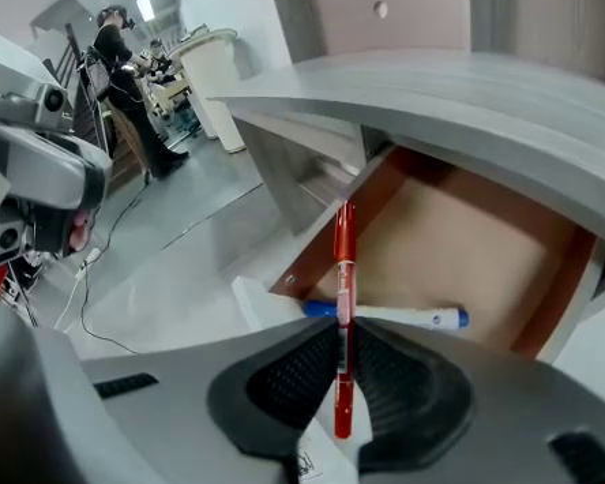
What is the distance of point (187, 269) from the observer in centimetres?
98.5

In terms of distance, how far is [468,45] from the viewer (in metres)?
0.15

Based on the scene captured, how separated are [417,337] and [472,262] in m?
0.09

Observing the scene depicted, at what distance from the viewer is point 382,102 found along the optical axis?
0.07 metres

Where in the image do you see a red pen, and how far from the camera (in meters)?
(342,293), 0.114 meters

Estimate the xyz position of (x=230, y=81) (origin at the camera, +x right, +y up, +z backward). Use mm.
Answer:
(-482, 957, -1043)

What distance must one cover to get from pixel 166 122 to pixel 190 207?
9.604 feet

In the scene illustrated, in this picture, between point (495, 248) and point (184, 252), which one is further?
point (184, 252)

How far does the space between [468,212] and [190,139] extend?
8.937ft

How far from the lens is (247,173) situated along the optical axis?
1.07m

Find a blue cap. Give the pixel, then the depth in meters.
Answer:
(319, 308), 0.199 meters

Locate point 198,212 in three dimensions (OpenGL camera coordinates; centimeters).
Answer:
(-53.4, 14.1, -102.2)

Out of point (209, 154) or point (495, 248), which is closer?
point (495, 248)

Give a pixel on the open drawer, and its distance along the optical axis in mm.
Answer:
(483, 247), 121 mm

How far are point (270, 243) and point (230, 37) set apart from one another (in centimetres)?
140.0

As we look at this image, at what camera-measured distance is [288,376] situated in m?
0.08

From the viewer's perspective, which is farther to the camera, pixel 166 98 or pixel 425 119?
pixel 166 98

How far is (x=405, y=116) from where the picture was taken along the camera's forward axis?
6.1 cm

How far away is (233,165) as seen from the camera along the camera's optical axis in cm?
120.0

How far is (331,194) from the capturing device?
72.6 centimetres
